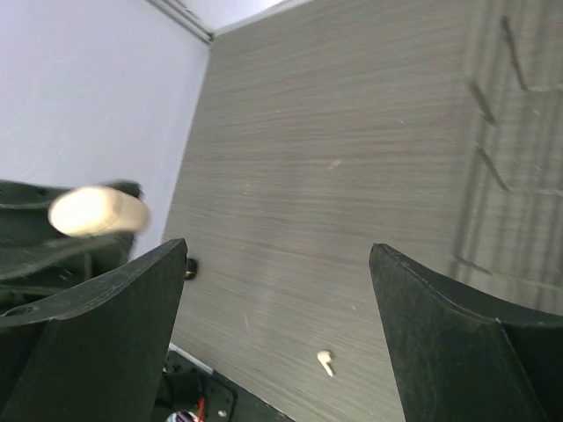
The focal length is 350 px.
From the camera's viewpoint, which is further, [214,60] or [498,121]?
[214,60]

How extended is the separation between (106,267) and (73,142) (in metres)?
0.577

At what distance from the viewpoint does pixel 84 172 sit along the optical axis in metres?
0.719

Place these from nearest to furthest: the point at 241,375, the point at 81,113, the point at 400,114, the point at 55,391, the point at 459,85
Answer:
the point at 55,391 < the point at 459,85 < the point at 400,114 < the point at 241,375 < the point at 81,113

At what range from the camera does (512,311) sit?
0.074m

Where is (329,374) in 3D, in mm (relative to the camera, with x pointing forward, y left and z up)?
(456, -62, -218)

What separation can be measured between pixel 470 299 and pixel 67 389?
3.67 inches

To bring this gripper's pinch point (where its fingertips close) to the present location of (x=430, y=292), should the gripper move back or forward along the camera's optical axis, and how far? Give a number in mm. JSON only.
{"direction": "back", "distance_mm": 59}

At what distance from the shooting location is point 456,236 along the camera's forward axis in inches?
15.69

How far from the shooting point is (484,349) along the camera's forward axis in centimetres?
6.6

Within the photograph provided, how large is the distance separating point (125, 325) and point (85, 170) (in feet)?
2.418

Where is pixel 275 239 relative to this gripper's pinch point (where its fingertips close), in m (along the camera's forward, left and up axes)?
(0.420, 0.009, -0.030)

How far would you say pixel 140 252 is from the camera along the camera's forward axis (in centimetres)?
83.5

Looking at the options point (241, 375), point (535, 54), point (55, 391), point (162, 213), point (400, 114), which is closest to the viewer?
point (55, 391)

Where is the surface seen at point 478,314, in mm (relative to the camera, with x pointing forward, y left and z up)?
(73, -42, -22)

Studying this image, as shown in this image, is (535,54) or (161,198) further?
(161,198)

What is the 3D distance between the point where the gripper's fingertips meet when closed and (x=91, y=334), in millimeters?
83

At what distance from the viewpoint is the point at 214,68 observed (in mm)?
810

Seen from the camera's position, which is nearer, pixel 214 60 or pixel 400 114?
pixel 400 114

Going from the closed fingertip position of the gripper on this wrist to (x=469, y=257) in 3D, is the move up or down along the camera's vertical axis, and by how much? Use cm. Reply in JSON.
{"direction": "down", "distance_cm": 3.4}

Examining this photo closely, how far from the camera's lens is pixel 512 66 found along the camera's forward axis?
1.316 ft

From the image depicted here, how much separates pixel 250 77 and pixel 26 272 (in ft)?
1.963

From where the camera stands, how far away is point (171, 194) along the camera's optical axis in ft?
2.762

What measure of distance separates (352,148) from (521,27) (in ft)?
0.800

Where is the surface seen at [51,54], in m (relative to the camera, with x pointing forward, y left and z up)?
(0.655, 0.445, 0.301)

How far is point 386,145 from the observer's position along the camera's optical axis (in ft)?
1.581

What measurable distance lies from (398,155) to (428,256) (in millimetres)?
142
